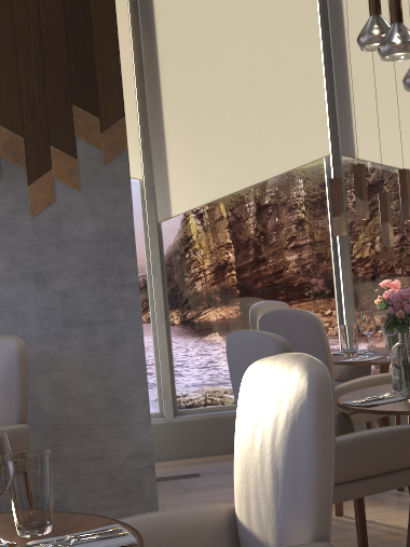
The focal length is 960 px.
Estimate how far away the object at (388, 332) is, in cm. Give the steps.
Opposite edges: (383, 312), (390, 352)
True span ≈ 22.3 cm
Span in pixels = √((390 - 383)² + (352 - 312)²) = 41 px
Depth = focal length × true span / span in pixels = 960 × 22.3 / 41 = 522.1 cm
